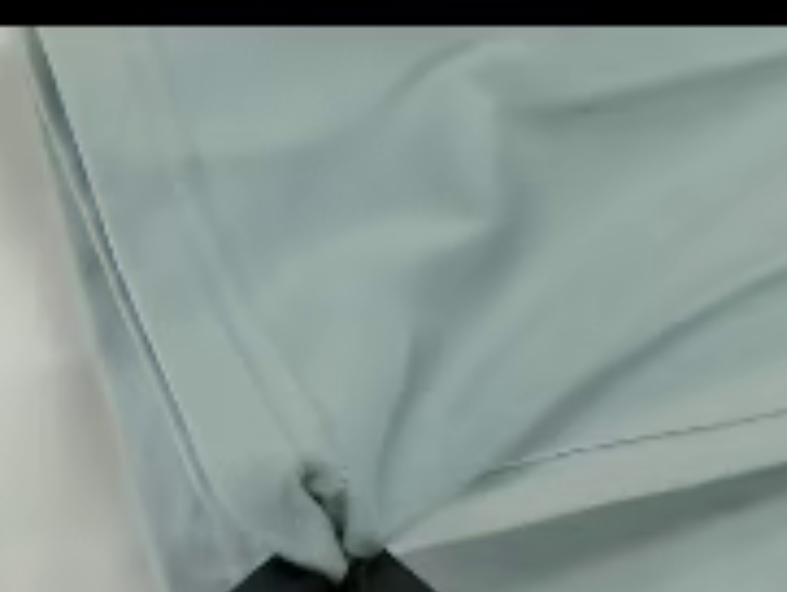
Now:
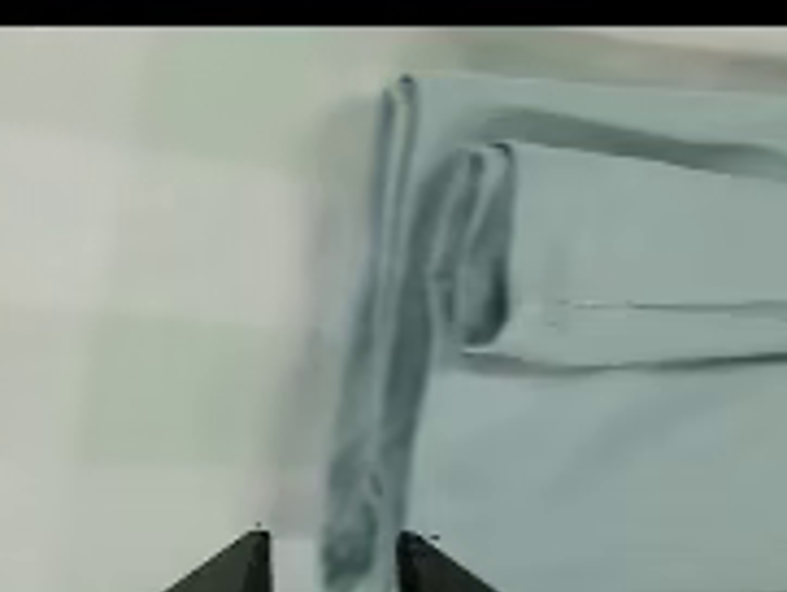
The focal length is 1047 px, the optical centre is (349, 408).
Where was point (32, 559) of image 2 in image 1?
out of view
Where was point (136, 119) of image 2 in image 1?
out of view
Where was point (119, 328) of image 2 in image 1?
out of view
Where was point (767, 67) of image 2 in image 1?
out of view
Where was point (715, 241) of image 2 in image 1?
[554, 114]
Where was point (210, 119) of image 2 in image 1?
out of view
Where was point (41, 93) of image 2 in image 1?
out of view
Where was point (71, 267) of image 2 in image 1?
out of view
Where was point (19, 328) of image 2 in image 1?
out of view
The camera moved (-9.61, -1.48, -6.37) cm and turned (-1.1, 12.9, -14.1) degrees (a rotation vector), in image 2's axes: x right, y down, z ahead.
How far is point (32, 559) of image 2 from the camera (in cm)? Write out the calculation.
Match in image 1: out of view, so can't triangulate
Depth ≈ 26.2 cm
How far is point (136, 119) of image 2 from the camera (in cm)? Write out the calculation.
Match in image 1: out of view, so can't triangulate
Depth ≈ 23.6 cm
